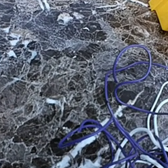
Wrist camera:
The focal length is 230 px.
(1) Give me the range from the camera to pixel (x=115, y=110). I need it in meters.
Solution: Somewhere near 0.19 meters.
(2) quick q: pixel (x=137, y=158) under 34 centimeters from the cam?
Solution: yes
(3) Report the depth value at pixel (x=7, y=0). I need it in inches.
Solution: The camera is 8 inches from pixel (x=7, y=0).
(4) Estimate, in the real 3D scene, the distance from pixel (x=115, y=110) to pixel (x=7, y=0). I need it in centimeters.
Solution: I get 14 centimeters.
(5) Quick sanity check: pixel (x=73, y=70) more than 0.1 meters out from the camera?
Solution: yes
